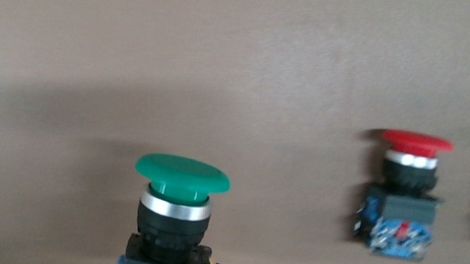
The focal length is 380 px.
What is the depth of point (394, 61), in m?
0.24
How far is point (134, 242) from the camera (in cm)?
16.2
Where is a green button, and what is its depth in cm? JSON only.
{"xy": [183, 180], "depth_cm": 14.8}
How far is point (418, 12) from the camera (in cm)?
23.8
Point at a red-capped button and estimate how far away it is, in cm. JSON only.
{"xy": [407, 141], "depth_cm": 22.4}
